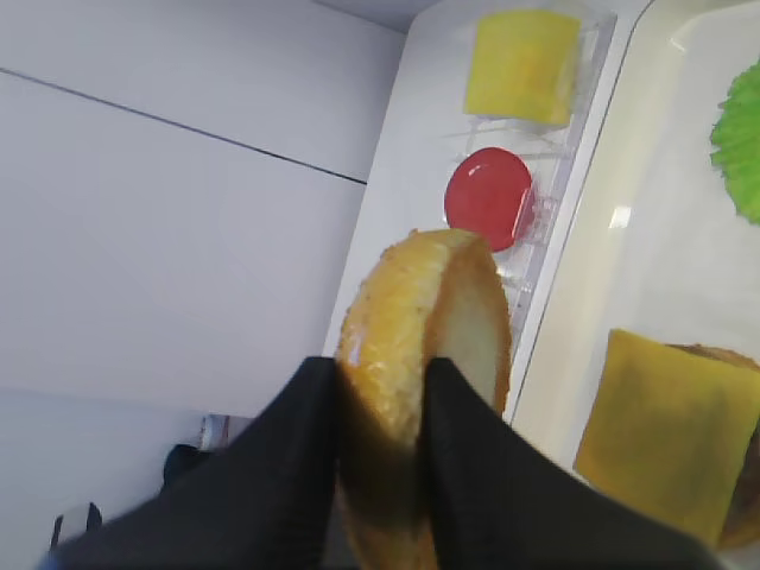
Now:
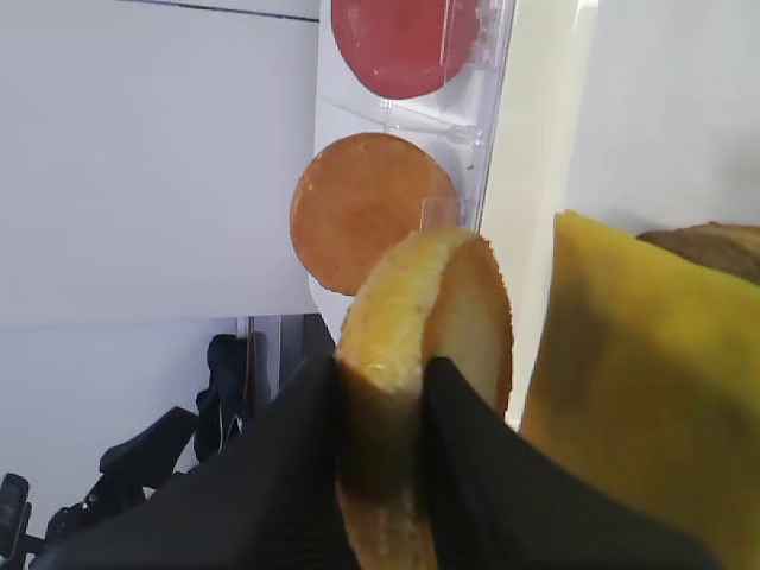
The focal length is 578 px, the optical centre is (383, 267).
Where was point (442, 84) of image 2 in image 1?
[504, 248]
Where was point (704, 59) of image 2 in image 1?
[690, 261]
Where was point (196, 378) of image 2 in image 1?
[148, 486]
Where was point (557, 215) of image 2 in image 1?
[611, 330]
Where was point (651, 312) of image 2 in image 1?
[670, 382]
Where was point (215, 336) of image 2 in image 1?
[176, 446]
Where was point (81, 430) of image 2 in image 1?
[15, 526]
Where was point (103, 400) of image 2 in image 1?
[47, 497]
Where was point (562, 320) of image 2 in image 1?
[610, 392]
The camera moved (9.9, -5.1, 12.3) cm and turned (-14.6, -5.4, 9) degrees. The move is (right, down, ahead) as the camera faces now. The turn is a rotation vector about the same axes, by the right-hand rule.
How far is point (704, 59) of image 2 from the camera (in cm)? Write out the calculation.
Match in image 1: (690, 261)
Lens distortion: small
Corrected for the turn = (690, 261) rotated by (14.6, 5.4, -9) degrees = (764, 47)
Parallax in x = 764 - 704 = 60 px
Pixels from centre = 764 - 383 = 381 px
Depth = (focal length * move right - pixels from centre * move ahead) / parallax = (578 * 9.9 - 381 * 12.3) / 60 = (5722.2 - 4686.3) / 60 = 1035.9 / 60 = 17.3 cm
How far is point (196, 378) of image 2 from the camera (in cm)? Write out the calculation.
Match in image 1: (148, 486)
Lens distortion: small
Corrected for the turn = (148, 486) rotated by (14.6, 5.4, -9) degrees = (245, 352)
Parallax in x = 245 - 196 = 49 px
Pixels from centre = 245 - 383 = -138 px
Depth = (focal length * move right - pixels from centre * move ahead) / parallax = (578 * 9.9 - (-138) * 12.3) / 49 = (5722.2 - (-1697.4)) / 49 = 7419.6 / 49 = 151.4 cm
